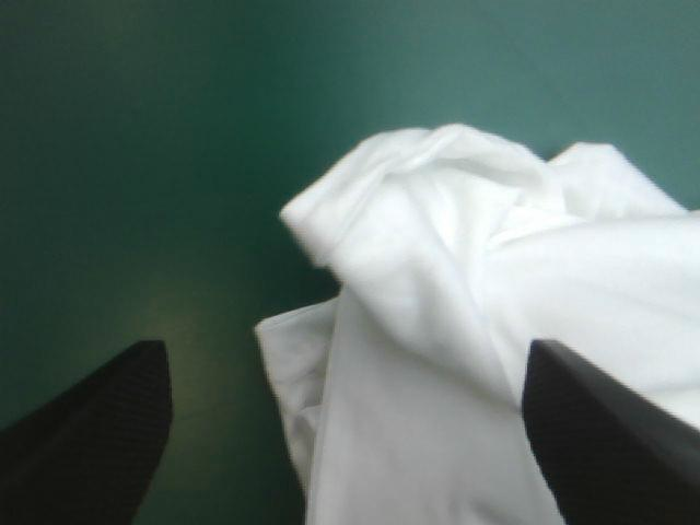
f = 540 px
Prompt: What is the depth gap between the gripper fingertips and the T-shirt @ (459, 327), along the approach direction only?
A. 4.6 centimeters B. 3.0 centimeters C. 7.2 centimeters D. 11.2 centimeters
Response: B.

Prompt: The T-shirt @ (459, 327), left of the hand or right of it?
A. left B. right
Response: B.

